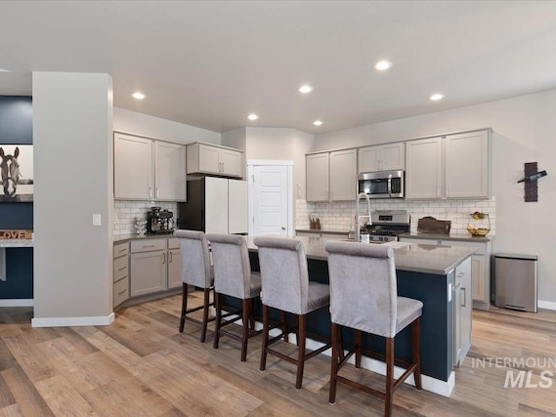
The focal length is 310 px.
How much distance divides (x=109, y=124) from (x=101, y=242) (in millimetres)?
1318

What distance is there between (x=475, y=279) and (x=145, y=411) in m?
3.85

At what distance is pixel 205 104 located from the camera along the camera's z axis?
4372mm

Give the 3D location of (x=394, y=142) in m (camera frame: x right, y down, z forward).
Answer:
(1.82, -1.04, 4.86)

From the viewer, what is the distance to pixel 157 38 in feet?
8.88

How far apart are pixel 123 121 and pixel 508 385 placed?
17.4 ft

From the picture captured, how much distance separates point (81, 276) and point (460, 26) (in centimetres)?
433

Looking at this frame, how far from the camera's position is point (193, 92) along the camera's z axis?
395cm

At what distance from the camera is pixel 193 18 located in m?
2.42

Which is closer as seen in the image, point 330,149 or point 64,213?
point 64,213

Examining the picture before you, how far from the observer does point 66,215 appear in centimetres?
337

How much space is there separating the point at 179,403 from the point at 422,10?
10.6 ft

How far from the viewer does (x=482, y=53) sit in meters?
2.92

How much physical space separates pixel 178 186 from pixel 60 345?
272cm

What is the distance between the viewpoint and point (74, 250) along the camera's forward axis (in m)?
3.39

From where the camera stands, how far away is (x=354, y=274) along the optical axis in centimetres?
187

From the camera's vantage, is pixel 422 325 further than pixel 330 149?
No

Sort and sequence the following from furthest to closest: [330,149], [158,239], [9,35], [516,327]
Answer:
1. [330,149]
2. [158,239]
3. [516,327]
4. [9,35]

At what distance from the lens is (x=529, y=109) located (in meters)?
4.01

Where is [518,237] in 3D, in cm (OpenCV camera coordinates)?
(316, 38, 407)

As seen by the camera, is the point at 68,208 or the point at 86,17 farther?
the point at 68,208

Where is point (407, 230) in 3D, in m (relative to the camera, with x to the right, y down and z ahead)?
(2.09, 0.36, 4.98)

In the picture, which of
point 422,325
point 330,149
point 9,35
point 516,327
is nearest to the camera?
point 422,325
